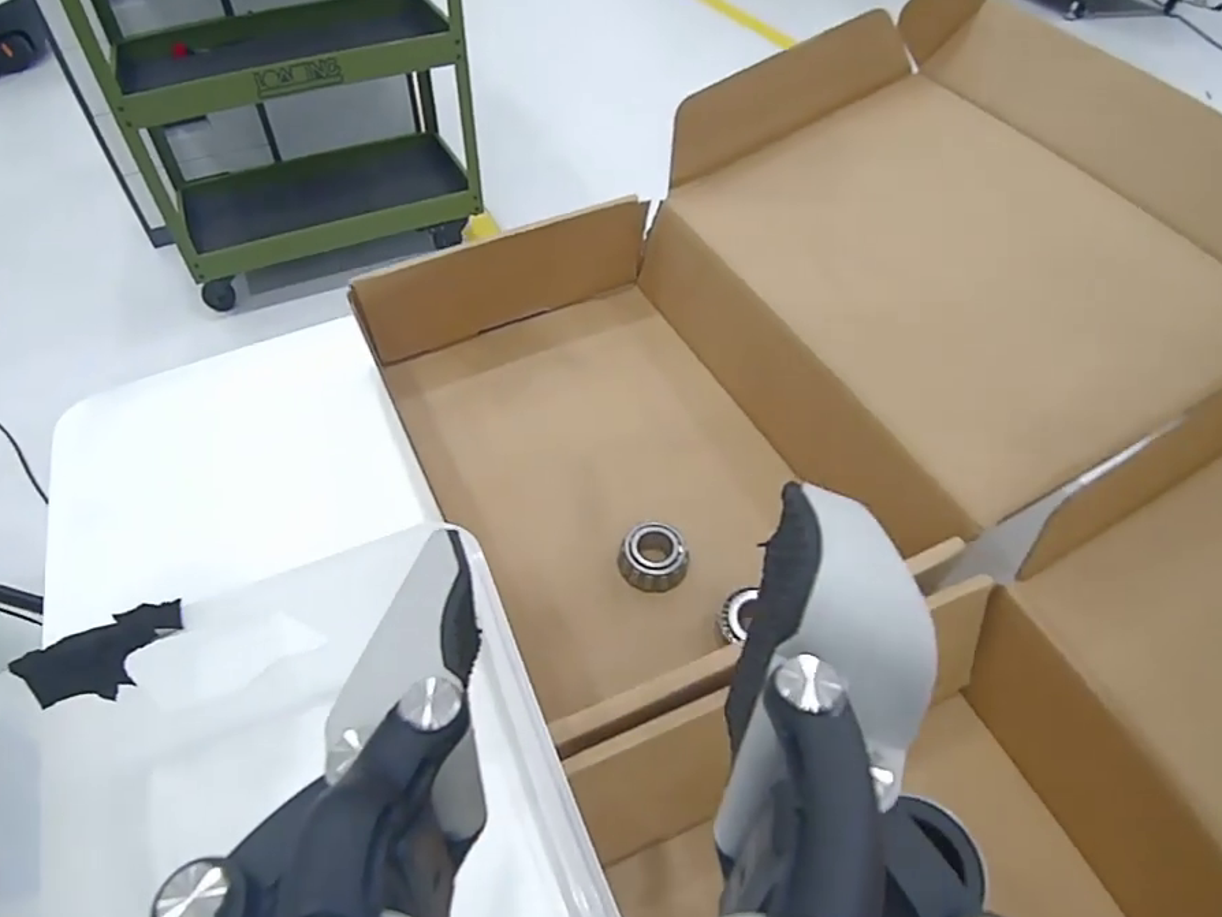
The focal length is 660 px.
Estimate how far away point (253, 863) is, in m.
0.075
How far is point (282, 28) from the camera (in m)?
1.266
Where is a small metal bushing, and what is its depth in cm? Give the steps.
Pixel: (652, 555)
Endpoints: (619, 557), (688, 557)
Size in the image = 688 - 619 = 69 px
True size ≈ 3.6 cm
Depth = focal length · true size / size in the image = 660 · 3.6 / 69 = 34.4 cm
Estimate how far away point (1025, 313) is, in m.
0.337
